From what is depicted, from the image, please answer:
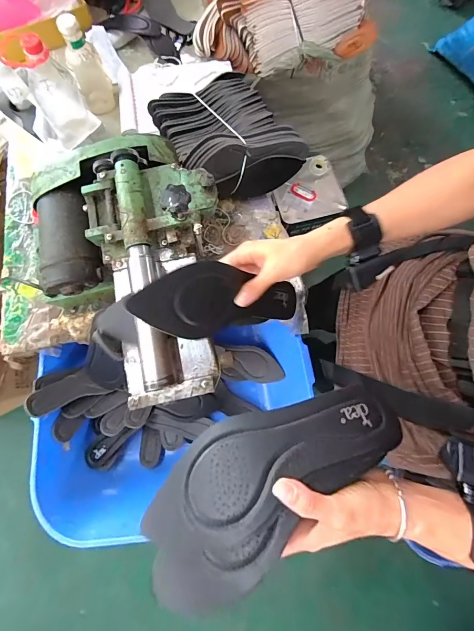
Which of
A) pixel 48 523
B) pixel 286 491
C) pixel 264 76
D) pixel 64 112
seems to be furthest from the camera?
pixel 264 76

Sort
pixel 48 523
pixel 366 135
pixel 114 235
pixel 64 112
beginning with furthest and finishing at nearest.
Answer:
pixel 366 135 → pixel 48 523 → pixel 64 112 → pixel 114 235

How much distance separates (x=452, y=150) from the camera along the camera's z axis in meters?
1.489

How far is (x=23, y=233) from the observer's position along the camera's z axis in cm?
67.9

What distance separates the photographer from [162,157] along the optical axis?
48.7 centimetres

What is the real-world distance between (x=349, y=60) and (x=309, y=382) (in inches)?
31.27

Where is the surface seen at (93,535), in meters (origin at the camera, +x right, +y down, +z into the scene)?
(-0.276, 0.389, 0.720)

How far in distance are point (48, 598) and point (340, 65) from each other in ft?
5.795

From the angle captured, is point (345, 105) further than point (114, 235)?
Yes

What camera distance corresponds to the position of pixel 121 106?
28.28 inches

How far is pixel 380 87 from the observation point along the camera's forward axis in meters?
1.448

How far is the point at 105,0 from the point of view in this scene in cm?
78.4

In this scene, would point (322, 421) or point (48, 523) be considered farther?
point (48, 523)

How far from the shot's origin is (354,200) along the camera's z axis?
4.990ft

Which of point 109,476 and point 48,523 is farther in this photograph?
point 109,476

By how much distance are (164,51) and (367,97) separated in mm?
671

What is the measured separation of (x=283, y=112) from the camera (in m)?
0.954

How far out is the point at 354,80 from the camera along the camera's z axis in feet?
2.815

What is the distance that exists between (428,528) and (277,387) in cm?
53.5

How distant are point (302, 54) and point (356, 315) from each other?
65.4 centimetres

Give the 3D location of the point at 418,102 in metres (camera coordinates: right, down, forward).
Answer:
(0.875, -1.043, 1.451)

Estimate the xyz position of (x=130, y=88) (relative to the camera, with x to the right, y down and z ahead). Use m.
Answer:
(-0.276, -0.587, 0.718)

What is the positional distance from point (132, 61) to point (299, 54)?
47.3 cm
